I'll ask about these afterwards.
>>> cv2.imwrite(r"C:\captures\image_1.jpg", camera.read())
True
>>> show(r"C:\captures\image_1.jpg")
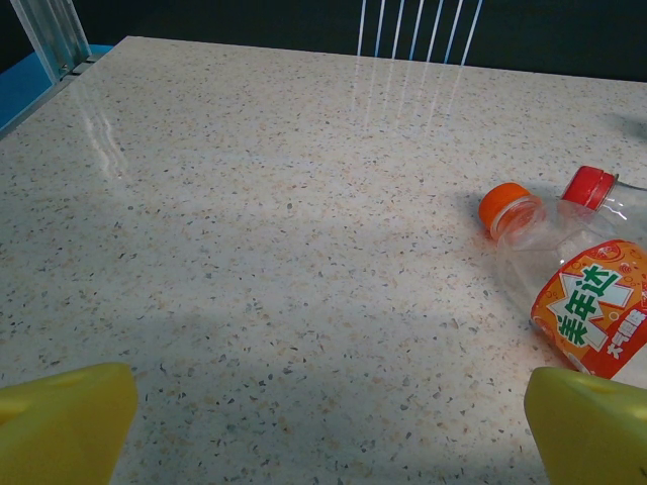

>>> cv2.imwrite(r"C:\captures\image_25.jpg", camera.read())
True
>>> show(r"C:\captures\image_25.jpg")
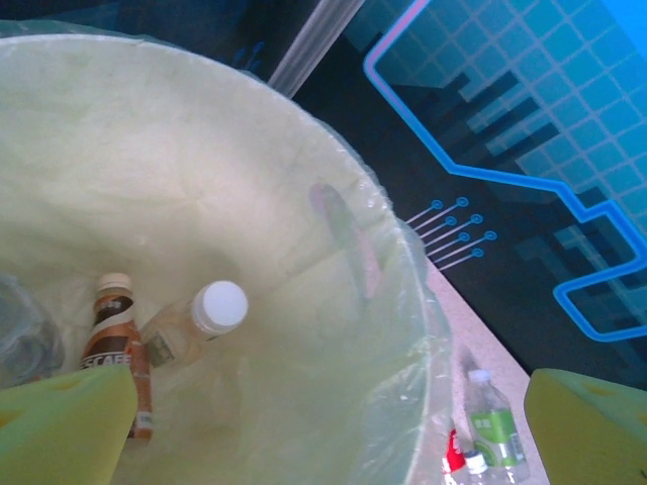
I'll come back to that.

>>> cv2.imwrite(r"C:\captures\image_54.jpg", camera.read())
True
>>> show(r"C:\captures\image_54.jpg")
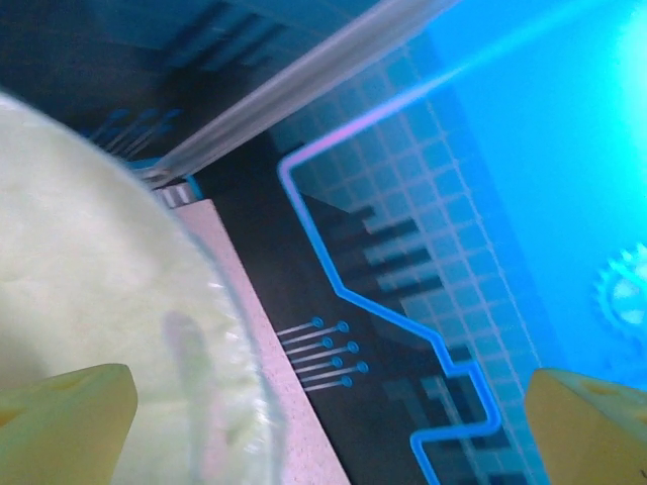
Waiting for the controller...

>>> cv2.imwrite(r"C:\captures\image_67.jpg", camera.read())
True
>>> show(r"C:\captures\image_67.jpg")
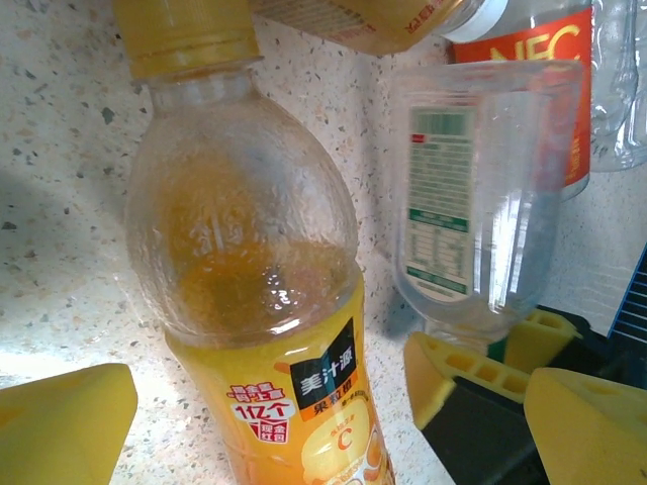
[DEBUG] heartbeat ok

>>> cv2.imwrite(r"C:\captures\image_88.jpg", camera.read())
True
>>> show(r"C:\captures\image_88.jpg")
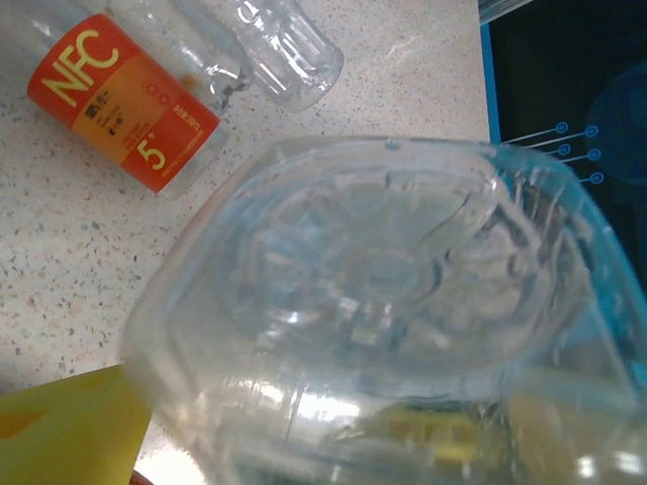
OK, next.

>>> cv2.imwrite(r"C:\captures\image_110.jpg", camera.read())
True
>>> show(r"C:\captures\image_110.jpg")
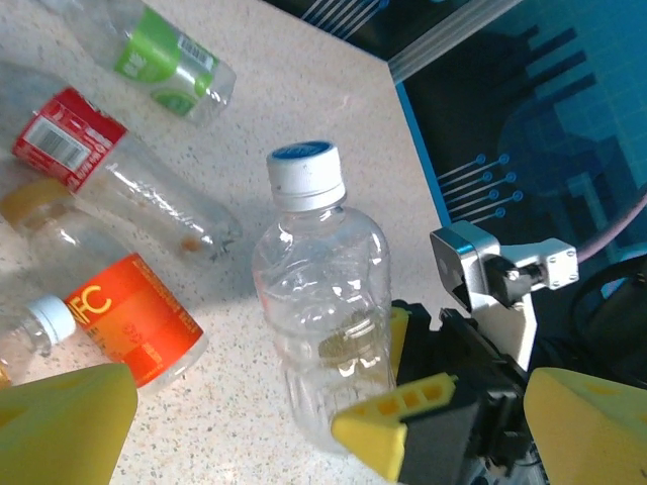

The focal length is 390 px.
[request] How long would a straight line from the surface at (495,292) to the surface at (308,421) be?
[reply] 11.7 centimetres
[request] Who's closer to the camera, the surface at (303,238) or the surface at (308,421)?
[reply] the surface at (303,238)
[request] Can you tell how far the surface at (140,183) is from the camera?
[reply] 30.4 centimetres
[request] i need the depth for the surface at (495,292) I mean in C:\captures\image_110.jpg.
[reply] 19.9 centimetres
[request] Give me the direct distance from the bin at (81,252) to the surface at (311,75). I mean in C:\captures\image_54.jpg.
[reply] 37.4 centimetres
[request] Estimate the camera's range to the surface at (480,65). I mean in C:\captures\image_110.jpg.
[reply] 73.7 centimetres
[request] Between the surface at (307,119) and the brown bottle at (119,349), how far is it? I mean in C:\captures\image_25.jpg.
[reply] 26.9 centimetres
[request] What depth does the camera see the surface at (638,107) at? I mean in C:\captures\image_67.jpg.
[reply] 26.4 centimetres
